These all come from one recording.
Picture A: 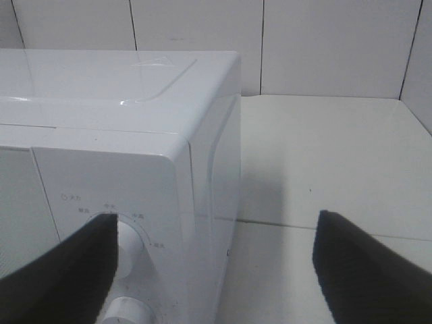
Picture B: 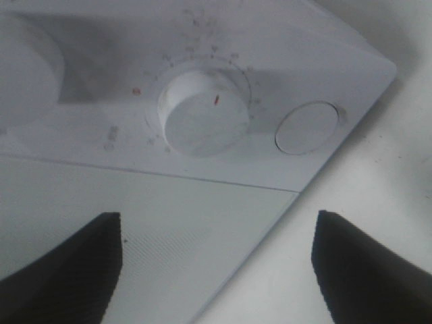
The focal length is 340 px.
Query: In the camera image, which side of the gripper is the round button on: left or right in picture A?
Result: left
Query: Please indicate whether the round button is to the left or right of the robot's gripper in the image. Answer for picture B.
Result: right
